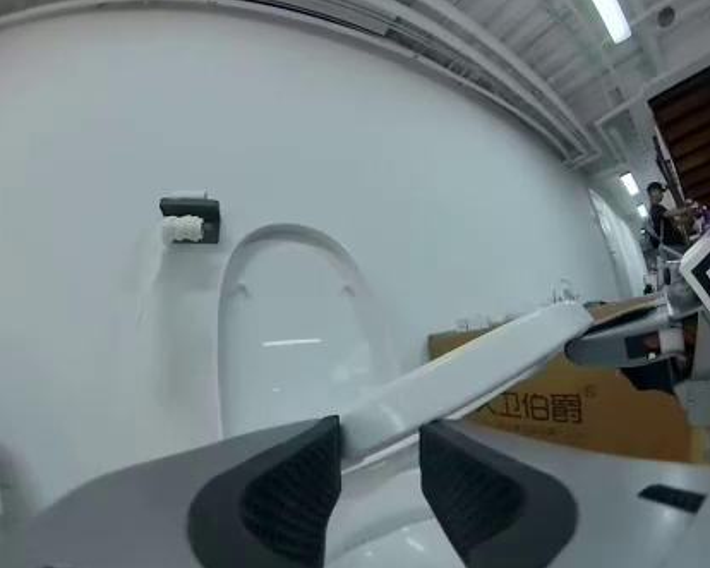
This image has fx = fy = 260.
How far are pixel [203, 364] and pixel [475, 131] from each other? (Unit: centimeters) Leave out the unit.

232.6

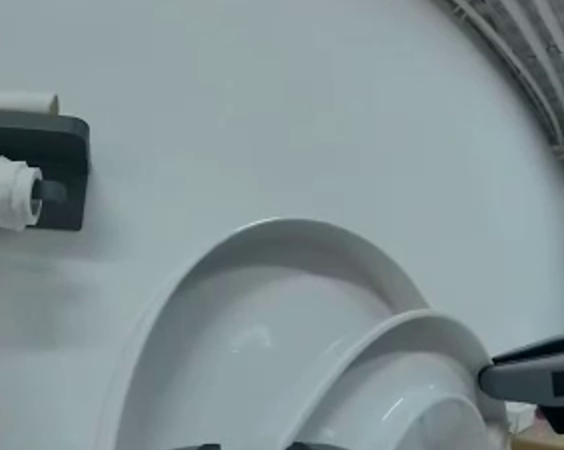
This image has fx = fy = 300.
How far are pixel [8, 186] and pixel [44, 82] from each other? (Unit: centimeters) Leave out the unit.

22.5

